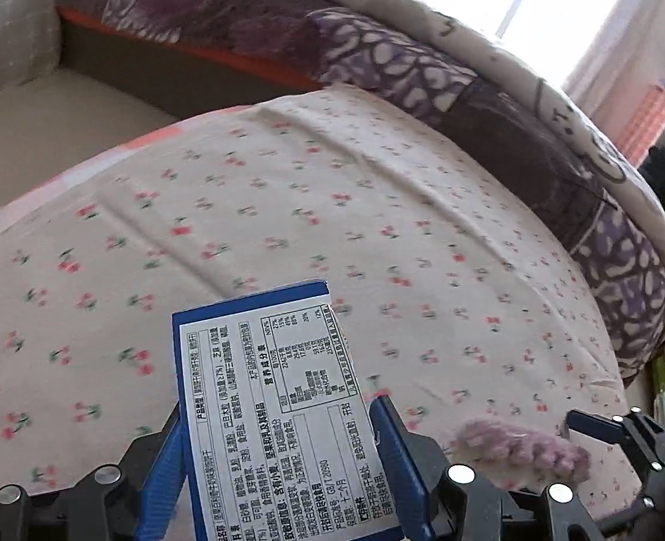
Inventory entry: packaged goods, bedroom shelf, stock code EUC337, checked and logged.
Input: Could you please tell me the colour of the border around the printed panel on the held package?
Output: Dark blue
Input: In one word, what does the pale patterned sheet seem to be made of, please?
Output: Fabric
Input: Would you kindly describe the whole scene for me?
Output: A black gripper is holding a package with printed text above a pale sheet with a small red and green pattern. A lumpy pinkish object lies on the sheet to the right, partly behind another dark gripper part. Purple patterned bedding runs along the far side, with a bright window at the upper right.
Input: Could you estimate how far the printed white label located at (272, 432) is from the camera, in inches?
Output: 3.8
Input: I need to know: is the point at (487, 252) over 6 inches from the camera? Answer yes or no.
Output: Yes
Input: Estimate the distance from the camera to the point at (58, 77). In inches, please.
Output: 29.2
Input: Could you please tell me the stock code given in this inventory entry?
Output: EUC337
